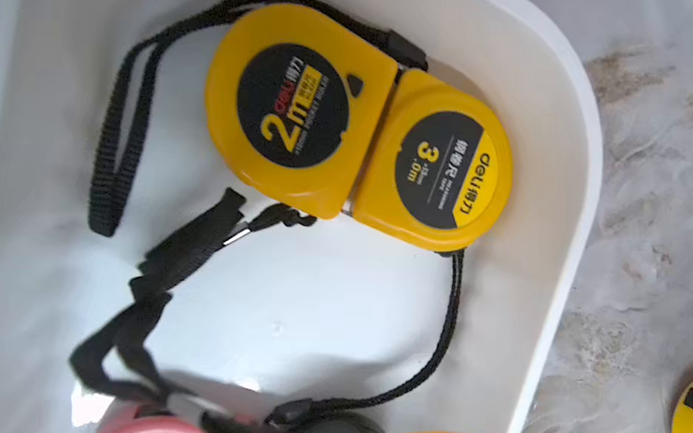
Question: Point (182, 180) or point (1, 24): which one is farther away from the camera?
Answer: point (182, 180)

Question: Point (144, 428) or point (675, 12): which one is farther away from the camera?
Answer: point (675, 12)

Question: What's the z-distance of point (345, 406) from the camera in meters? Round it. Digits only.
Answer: 0.21

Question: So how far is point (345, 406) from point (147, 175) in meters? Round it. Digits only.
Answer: 0.11

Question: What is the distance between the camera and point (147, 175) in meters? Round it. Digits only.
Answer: 0.19

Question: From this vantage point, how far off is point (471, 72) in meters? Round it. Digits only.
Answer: 0.19

